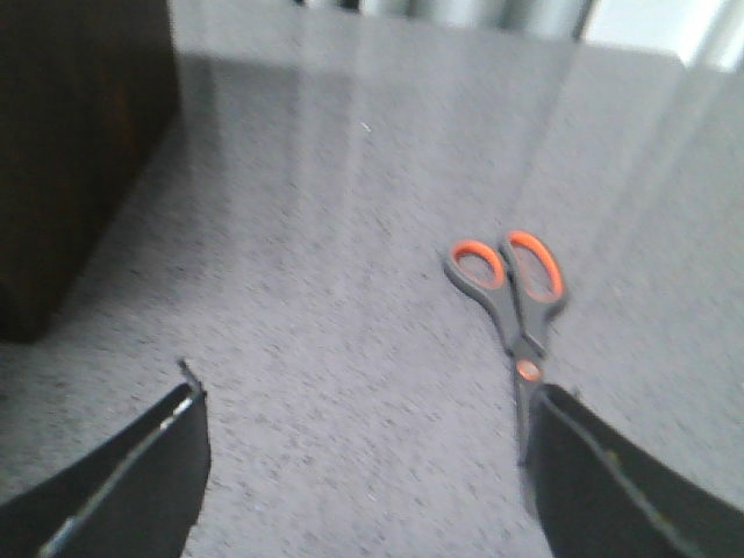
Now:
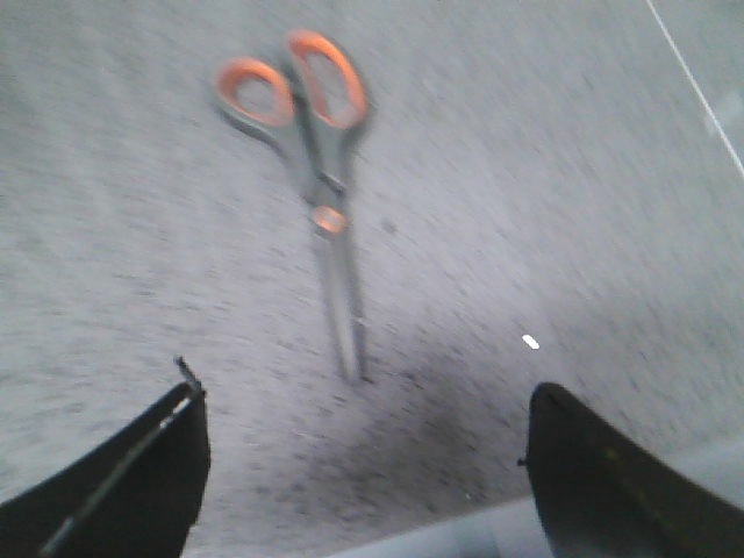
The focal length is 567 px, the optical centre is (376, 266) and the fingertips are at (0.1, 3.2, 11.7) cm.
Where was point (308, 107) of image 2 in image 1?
[517, 283]
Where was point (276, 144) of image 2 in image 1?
[489, 304]
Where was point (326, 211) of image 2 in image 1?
[526, 364]
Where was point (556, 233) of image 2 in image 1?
[732, 439]
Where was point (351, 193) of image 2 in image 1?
[546, 357]
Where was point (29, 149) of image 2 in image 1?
[310, 268]
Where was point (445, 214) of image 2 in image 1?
[628, 395]
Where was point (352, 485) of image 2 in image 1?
out of view
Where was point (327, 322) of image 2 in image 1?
[514, 454]
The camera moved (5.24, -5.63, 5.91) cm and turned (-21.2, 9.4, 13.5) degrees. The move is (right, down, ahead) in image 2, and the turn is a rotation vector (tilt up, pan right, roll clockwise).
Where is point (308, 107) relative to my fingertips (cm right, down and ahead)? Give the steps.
Same point in image 1: (517, 283)
Lens distortion: small
Without the rotation = (517, 283) rotated by (21.2, -9.4, -13.5) degrees = (402, 45)
Shift in x = 402 − 308 = 94 px
Pixels from centre = 402 − 376 = 26 px
Depth = (focal length × move right − pixels from centre × move ahead) ÷ shift = (567 × 5.24 − 26 × 5.91) ÷ 94 = (2971.08 − 153.66) ÷ 94 = 2817.42 ÷ 94 = 30.0 cm
Right of the camera = (x − centre x) × depth ÷ focal length = (308 − 376) × 30.0 ÷ 567 = -3.6 cm
Down from the camera = (y − centre y) × depth ÷ focal length = (107 − 266) × 30.0 ÷ 567 = -8.4 cm
From the fingertips = (right, down, depth) − fingertips = (-3.6, -8.4, 30.0) − (0.1, 3.2, 11.7) = (-3.7, -11.6, 18.3) cm
Between the fingers? no
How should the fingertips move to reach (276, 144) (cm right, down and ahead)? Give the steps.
Same point in image 1: (489, 304)
Lens distortion: small
Without the rotation = (489, 304) rotated by (21.2, -9.4, -13.5) degrees = (378, 74)
Shift in x = 378 − 276 = 102 px
Pixels from centre = 378 − 376 = 2 px
Depth = (focal length × move right − pixels from centre × move ahead) ÷ shift = (567 × 5.24 − 2 × 5.91) ÷ 102 = (2971.08 − 11.82) ÷ 102 = 2959.26 ÷ 102 = 29.0 cm
Right of the camera = (x − centre x) × depth ÷ focal length = (276 − 376) × 29.0 ÷ 567 = -5.1 cm
Down from the camera = (y − centre y) × depth ÷ focal length = (144 − 266) × 29.0 ÷ 567 = -6.2 cm
From the fingertips = (right, down, depth) − fingertips = (-5.1, -6.2, 29.0) − (0.1, 3.2, 11.7) = (-5.2, -9.4, 17.3) cm
Between the fingers? no
